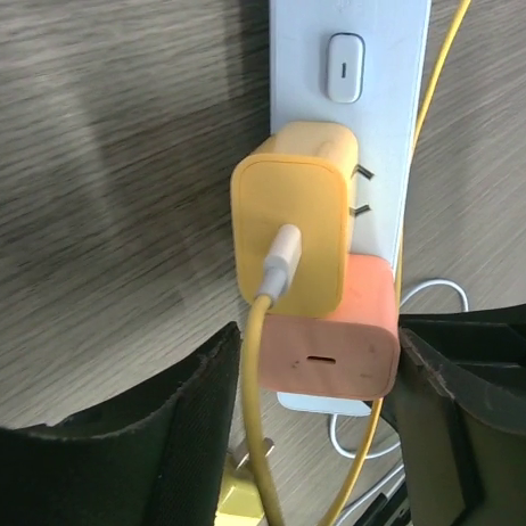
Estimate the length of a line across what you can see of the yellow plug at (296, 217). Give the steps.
Real size ≈ 2.9 cm
Endpoints: (232, 215), (351, 220)
Size in the image = √((351 - 232)² + (220 - 215)²) = 119 px
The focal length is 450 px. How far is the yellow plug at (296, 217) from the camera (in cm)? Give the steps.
Distance = focal length × real size / size in the image = 450 × 2.9 / 119 = 11.0 cm
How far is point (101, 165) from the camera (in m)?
0.120
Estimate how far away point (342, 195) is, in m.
0.106
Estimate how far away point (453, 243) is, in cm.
29.6
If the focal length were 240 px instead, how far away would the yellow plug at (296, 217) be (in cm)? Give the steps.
Distance = focal length × real size / size in the image = 240 × 2.9 / 119 = 5.8 cm
